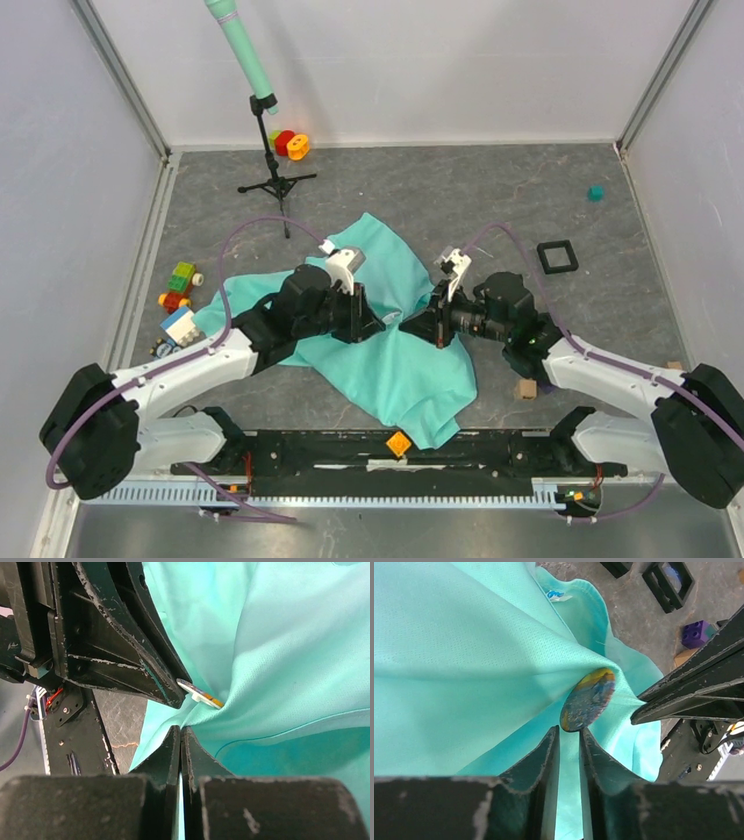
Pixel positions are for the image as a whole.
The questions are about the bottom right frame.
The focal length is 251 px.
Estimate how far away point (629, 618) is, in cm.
33.1
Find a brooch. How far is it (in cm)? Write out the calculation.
Location: (588, 700)
Opposite edges: (565, 730), (611, 670)
Size in pixels = √((611 − 565)² + (730 − 670)²) = 76 px
True size ≈ 4.3 cm
Distance from the camera = focal length × true size ÷ size in pixels = 251 × 4.3 ÷ 76 = 14.2 cm
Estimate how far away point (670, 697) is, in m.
0.136
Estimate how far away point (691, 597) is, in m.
0.407
